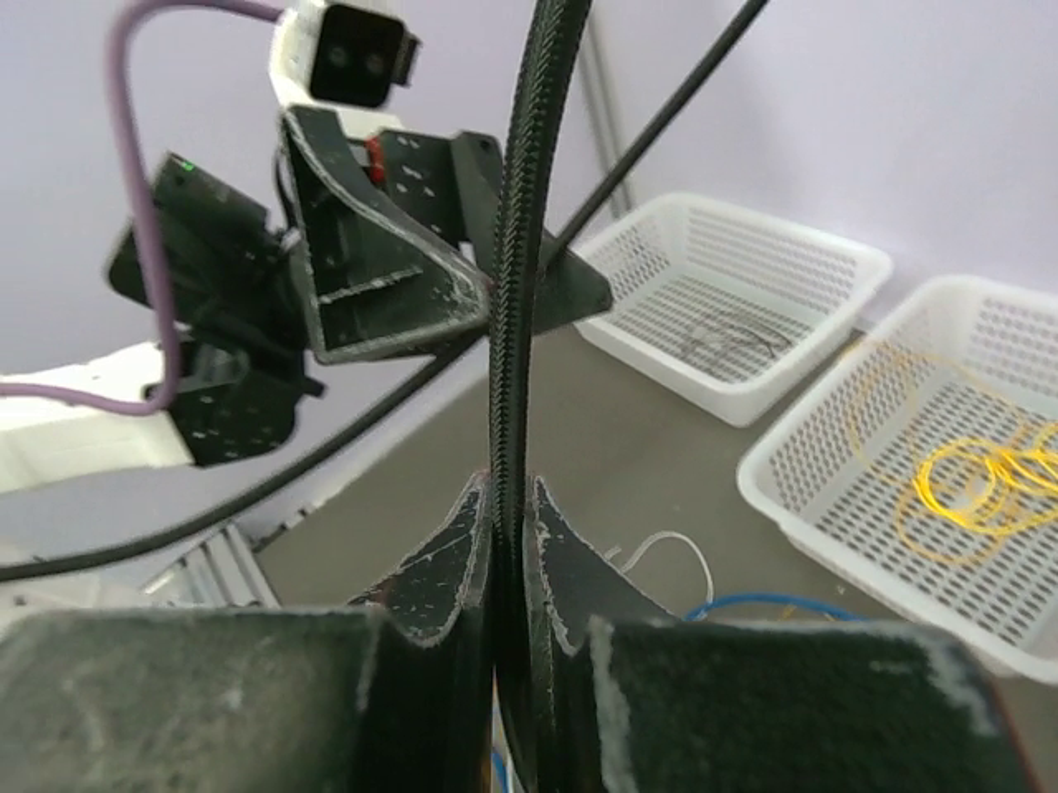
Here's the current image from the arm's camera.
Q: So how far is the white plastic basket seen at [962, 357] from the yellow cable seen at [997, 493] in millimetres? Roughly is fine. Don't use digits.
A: One hundred sixty millimetres.
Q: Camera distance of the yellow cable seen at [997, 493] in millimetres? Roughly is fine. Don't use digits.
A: Five hundred seventy millimetres.
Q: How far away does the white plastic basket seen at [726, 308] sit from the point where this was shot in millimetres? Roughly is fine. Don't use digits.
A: Eight hundred fifty-three millimetres.
